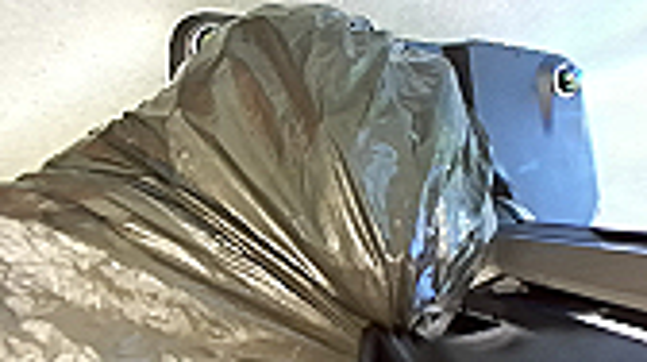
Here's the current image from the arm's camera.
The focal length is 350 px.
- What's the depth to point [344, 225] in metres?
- about 0.126 m
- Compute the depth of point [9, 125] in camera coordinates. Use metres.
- about 0.618 m
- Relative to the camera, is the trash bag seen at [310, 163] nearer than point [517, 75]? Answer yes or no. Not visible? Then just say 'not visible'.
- yes
